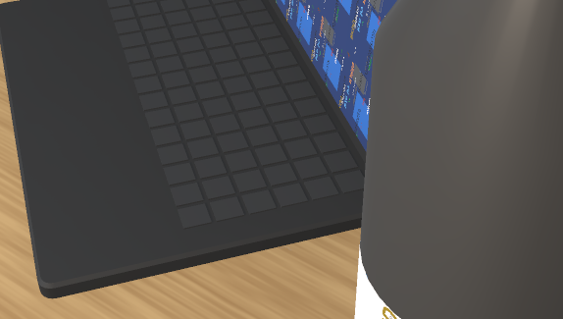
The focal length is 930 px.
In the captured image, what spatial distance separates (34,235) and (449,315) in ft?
1.013

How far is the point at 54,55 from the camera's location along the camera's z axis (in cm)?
65.0

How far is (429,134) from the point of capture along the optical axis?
9.27 inches

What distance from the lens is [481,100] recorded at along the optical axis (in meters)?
0.225

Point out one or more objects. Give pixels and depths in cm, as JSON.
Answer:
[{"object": "laptop", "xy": [200, 105], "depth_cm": 60.5}]

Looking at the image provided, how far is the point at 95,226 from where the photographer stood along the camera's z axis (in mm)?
520

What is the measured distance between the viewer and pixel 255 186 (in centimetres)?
54.3

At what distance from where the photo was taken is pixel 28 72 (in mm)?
635

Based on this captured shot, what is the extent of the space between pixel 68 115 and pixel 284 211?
0.545 ft

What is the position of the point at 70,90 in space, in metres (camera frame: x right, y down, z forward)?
(-0.141, -0.046, 0.618)

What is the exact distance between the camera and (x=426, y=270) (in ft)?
0.863

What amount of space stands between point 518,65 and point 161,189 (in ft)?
1.145

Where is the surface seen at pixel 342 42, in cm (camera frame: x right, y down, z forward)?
(3.8, -7.2, 57.0)

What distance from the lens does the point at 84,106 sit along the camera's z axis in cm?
60.5
